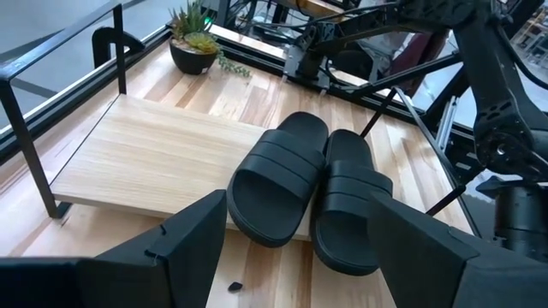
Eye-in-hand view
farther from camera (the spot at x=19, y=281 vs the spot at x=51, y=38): The spot at x=51, y=38
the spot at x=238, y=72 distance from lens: 69 cm
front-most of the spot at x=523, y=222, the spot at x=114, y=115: The spot at x=523, y=222
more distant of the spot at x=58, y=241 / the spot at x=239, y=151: The spot at x=239, y=151
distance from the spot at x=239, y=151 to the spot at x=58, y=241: 24 cm
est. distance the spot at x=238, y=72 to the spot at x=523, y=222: 60 cm
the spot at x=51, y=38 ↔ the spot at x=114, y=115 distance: 16 cm
